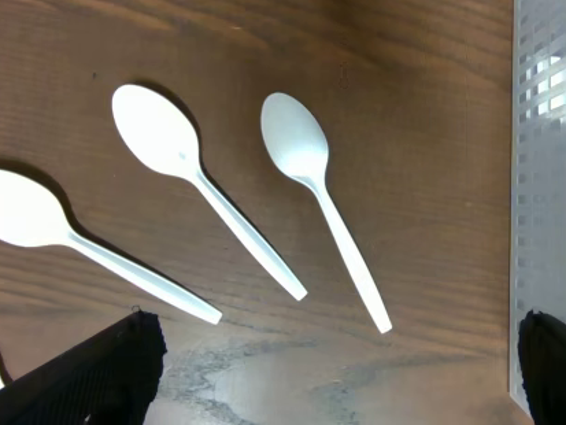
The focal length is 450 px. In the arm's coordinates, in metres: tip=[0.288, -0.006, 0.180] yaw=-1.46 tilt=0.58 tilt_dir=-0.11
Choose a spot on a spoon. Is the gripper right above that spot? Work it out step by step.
Spoon: pixel (295, 139)
Spot straight below the gripper: (292, 264)
Gap right in the picture ≈ 0.000 m
Gap up in the picture ≈ 0.080 m
Picture right, in the arm's axes = (cos(yaw), sin(yaw)) = (cos(-1.46), sin(-1.46)) = (0.111, -0.994)
Picture up, in the arm's axes = (-sin(yaw), cos(yaw)) = (0.994, 0.111)
Move = gap right × picture right + gap up × picture up = 0.000 × (0.111, -0.994) + 0.080 × (0.994, 0.111) = (0.080, 0.009) m
Goal = tip + move = (0.288, -0.006) + (0.080, 0.009) = (0.368, 0.003) m
Distance to move = √(0.080² + 0.009²) = 0.081 m
Lined up (within 0.02 m)? 0.081 ≥ 0.02, so no
